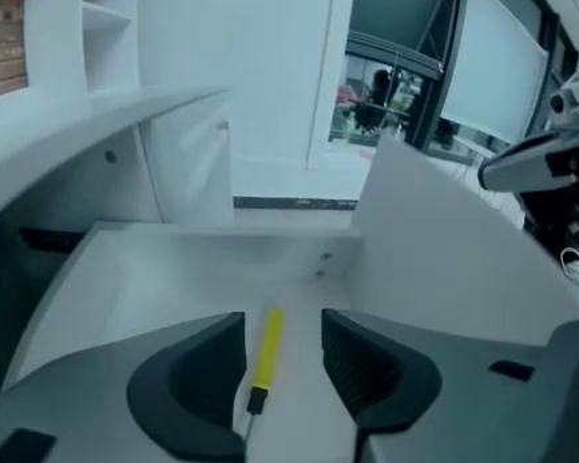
Q: In this picture, how far from the camera is point [322, 151]?
[A] 1065 mm
[B] 726 mm
A: [A]
Q: which one closer to camera, the open white drawer seen at [179, 283] or point [437, 55]?
[A] the open white drawer seen at [179, 283]
[B] point [437, 55]
A: [A]
Q: I'm checking: point [396, 292] further than 300 mm from the camera?
[A] Yes
[B] No
A: [B]
Q: Is point [187, 66] set back farther from the camera than point [154, 309]?
[A] No
[B] Yes
A: [B]
Q: How far from the open white drawer seen at [179, 283] is point [187, 66]?
[A] 1978 mm
[B] 968 mm
A: [B]
Q: If I'm looking through this camera, how far away is point [282, 270]?
[A] 225 mm
[B] 366 mm
[C] 593 mm
A: [A]
